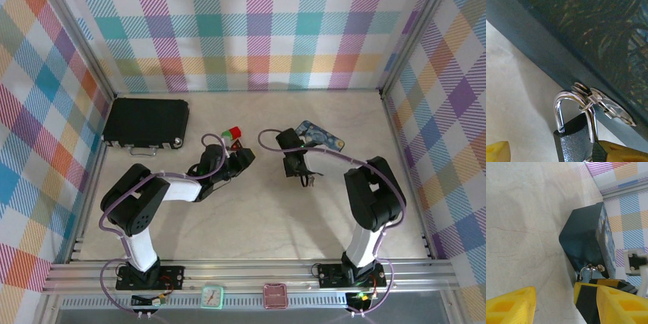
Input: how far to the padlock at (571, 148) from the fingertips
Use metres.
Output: 0.015 m
